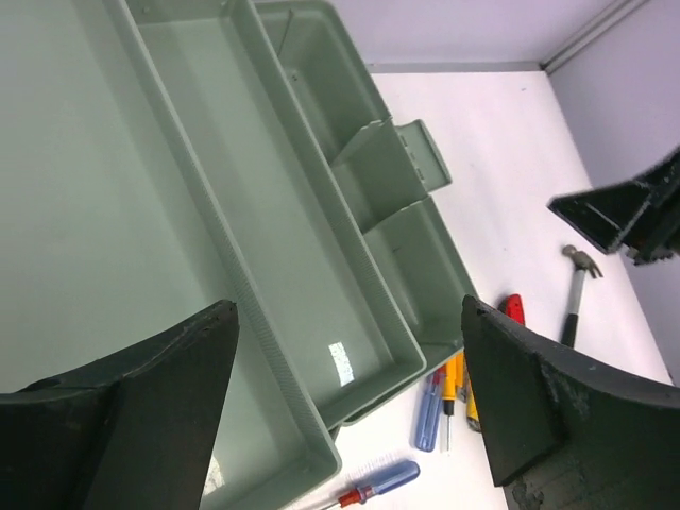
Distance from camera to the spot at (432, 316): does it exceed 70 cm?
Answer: No.
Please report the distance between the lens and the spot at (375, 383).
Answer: The camera is separated from the spot at (375, 383) by 35 cm.
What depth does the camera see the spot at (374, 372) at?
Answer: From where the picture was taken, the spot at (374, 372) is about 36 cm away.
